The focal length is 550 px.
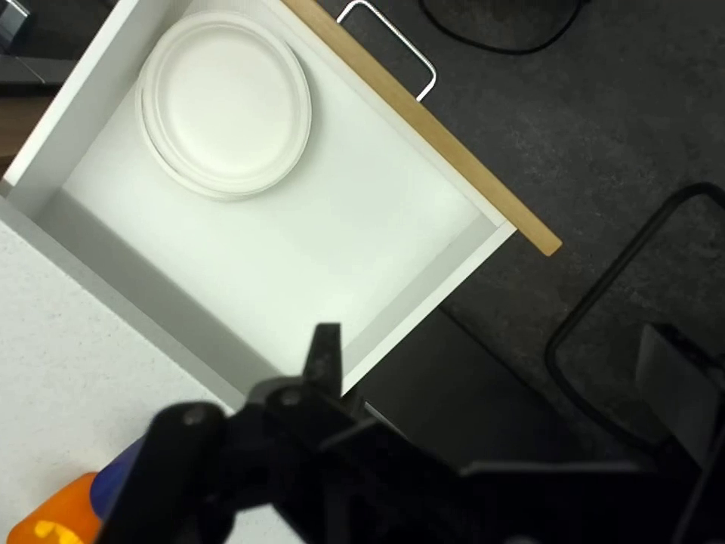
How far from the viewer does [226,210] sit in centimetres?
62.1

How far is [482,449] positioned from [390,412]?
25.7 cm

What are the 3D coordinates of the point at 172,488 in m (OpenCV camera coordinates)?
(-0.031, 0.035, 0.090)

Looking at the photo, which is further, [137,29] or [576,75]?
[576,75]

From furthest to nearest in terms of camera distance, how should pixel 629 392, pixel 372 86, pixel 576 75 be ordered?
1. pixel 629 392
2. pixel 576 75
3. pixel 372 86

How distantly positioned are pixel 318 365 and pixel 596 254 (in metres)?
1.31

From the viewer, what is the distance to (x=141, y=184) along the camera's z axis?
0.62 metres

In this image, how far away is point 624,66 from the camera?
1196 millimetres

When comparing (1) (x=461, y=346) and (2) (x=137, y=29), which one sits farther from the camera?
(1) (x=461, y=346)

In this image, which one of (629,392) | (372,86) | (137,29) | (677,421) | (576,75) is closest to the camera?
(677,421)

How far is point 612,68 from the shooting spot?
3.935 feet

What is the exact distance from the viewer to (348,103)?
1.862ft

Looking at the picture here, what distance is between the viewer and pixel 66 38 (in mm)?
910

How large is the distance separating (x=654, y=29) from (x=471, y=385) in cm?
89.4

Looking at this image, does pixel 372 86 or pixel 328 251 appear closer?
pixel 372 86

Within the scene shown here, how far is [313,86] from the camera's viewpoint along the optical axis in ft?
1.85

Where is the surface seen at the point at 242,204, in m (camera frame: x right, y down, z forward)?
(-0.133, -0.075, 0.616)

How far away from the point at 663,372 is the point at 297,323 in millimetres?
535

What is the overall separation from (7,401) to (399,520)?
0.59 metres

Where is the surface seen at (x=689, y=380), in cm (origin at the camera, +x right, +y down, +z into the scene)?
(7.9, 2.6, 13.1)

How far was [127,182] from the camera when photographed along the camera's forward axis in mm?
621

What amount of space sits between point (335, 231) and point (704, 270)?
3.573 feet

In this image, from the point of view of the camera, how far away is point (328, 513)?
99 millimetres
